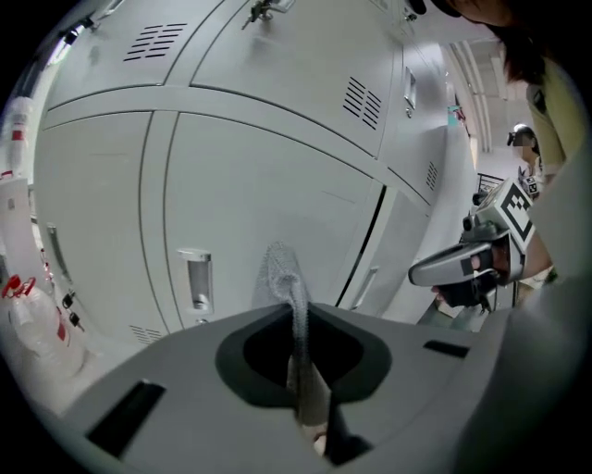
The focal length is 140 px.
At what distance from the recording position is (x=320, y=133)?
0.463 ft

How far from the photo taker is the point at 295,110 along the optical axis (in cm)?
12.2

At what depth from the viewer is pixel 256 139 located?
0.398 ft

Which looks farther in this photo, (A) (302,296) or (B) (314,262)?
(B) (314,262)

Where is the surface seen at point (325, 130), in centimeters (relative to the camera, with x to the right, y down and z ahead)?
(3.4, -12.7, 14.2)

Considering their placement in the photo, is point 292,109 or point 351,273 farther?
point 351,273

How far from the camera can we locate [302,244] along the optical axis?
0.617ft

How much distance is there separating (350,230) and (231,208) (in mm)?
172

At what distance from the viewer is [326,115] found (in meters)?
0.13

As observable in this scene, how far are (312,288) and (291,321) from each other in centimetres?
14.7

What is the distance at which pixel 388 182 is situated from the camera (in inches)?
8.25

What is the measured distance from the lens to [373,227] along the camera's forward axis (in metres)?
0.23

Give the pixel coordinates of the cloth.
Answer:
(280, 269)

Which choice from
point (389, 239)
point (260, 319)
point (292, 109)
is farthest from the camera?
point (389, 239)

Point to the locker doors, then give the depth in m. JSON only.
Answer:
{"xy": [259, 176], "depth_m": 0.137}

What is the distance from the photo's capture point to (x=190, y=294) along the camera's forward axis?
153 millimetres

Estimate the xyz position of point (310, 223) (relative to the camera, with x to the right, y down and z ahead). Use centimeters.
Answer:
(1.8, -1.8, 18.1)

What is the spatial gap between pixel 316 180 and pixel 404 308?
558mm

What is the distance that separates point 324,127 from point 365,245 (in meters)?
0.20
